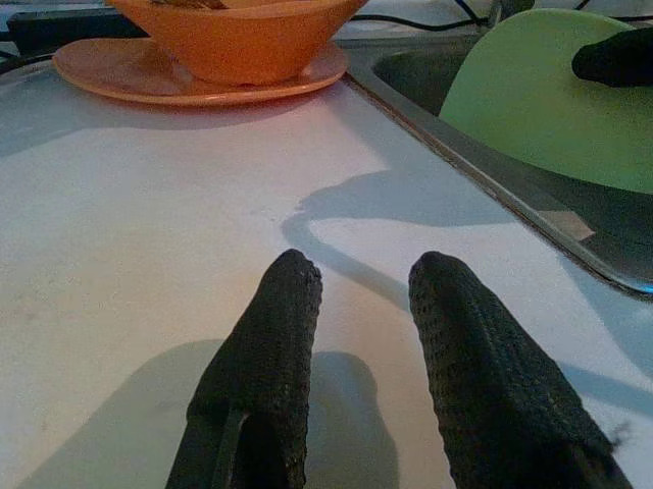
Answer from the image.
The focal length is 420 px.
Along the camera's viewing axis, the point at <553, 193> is 20.1 centimeters out.
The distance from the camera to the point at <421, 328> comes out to 9.1 centimeters.
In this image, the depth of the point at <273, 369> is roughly 6.3 centimeters.
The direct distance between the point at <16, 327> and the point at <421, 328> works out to 11.9 centimeters.
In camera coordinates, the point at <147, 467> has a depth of 9.3 centimeters.
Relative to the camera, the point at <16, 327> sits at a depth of 12.4 centimeters.
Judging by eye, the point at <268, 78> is 29.6 centimeters from the camera.
